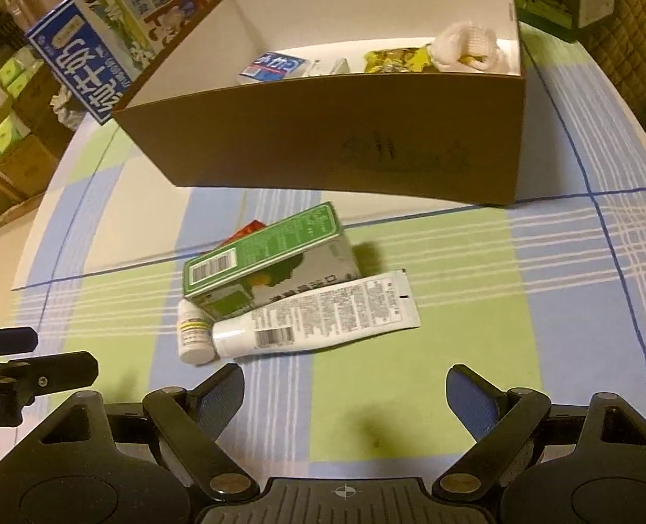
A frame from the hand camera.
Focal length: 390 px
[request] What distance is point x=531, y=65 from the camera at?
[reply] 33.3cm.
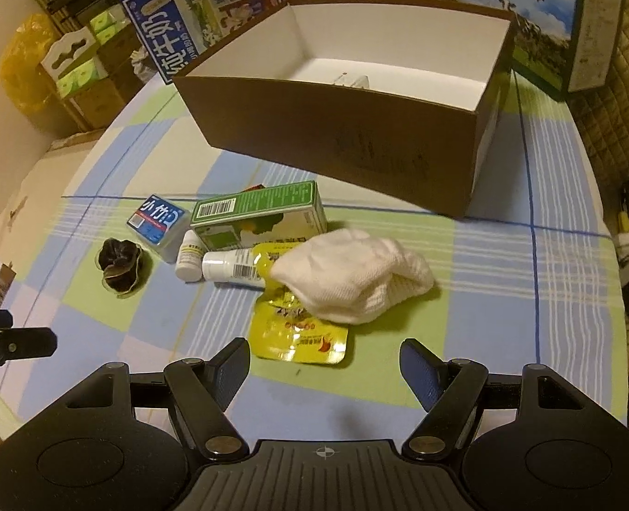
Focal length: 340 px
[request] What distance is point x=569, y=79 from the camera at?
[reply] 31.4cm.
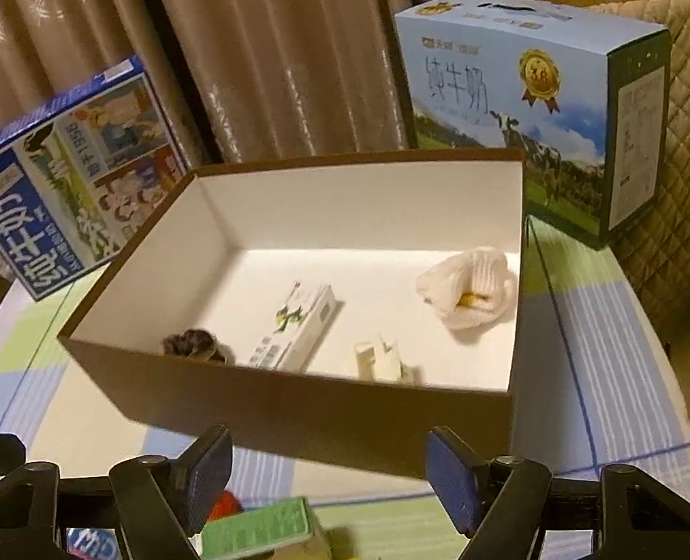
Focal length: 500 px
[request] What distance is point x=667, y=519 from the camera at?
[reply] 6.7cm.
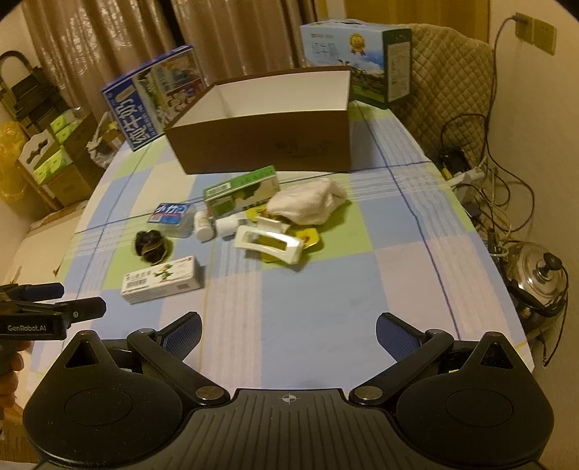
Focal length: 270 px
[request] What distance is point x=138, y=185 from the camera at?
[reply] 55.4cm.
